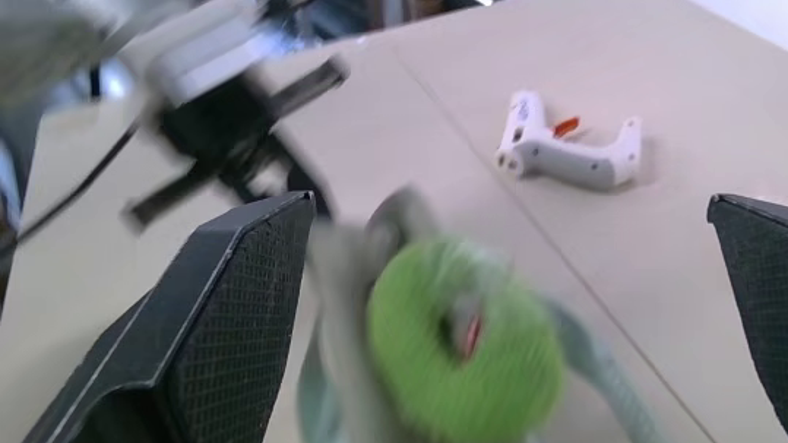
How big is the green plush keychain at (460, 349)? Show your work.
Real size ≈ 7.4 cm
Endpoints: (386, 269), (533, 428)
Apparent size = sqrt((533 - 386)^2 + (428 - 269)^2) = 217 px
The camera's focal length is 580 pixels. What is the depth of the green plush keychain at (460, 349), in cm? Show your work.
Depth = focal length * real size / apparent size = 580 * 7.4 / 217 = 19.8 cm
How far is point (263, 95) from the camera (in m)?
0.261
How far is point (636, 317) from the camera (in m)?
0.386
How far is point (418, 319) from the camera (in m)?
0.202
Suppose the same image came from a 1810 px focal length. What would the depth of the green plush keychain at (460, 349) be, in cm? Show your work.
Depth = focal length * real size / apparent size = 1810 * 7.4 / 217 = 61.7 cm
